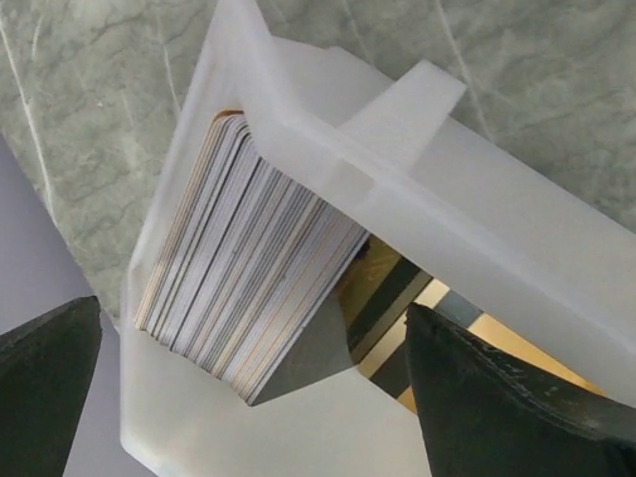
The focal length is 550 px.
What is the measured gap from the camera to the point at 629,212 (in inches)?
6.06

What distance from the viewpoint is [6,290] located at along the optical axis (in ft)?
0.787

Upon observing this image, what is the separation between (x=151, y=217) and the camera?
0.171 metres

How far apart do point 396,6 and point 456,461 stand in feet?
0.378

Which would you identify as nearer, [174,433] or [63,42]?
[174,433]

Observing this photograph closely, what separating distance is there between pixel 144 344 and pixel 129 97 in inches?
3.56

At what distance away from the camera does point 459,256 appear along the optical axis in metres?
0.091

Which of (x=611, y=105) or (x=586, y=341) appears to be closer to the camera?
(x=586, y=341)

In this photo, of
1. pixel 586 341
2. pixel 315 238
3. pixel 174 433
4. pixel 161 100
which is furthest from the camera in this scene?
pixel 161 100

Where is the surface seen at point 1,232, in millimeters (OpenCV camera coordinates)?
(-148, -3, 242)

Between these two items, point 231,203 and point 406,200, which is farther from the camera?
point 231,203

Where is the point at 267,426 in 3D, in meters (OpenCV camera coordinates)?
(-0.016, 0.060, 0.172)

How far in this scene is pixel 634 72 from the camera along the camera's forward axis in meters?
0.139

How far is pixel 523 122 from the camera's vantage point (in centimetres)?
15.3

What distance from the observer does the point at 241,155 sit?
0.429 feet

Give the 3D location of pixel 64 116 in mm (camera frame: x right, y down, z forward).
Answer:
(-102, -49, 211)

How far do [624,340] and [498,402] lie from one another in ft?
0.070

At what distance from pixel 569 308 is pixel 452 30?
0.295 feet

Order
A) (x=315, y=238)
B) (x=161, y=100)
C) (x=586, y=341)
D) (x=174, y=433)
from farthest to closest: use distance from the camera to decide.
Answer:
(x=161, y=100), (x=174, y=433), (x=315, y=238), (x=586, y=341)

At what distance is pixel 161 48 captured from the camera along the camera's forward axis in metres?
0.182

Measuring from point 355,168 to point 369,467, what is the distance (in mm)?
128

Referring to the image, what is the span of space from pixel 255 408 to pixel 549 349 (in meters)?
0.107

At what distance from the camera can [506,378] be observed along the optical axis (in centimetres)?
9.4
